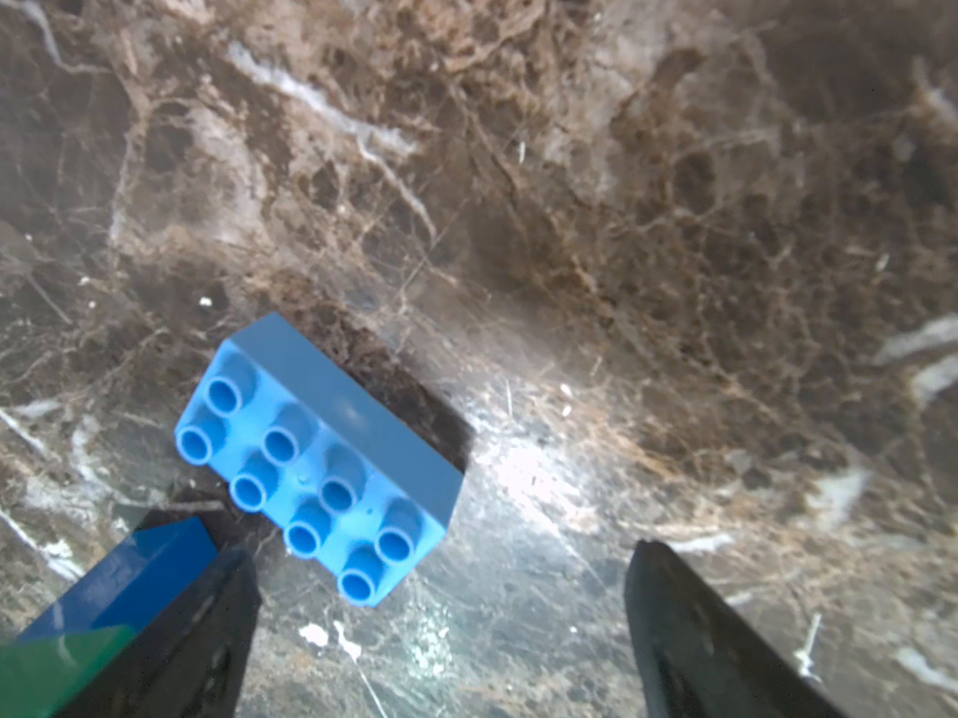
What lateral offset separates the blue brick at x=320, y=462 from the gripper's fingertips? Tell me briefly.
0.029 m to the left.
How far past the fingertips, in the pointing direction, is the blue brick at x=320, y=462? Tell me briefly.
Roughly 0.018 m ahead of the tips.
